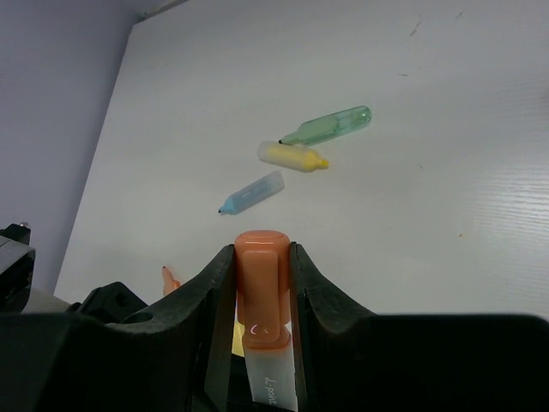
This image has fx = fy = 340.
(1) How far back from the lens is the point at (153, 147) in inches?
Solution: 23.3 inches
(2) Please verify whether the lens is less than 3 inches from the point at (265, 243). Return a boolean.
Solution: false
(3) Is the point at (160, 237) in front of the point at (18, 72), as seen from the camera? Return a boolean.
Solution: true
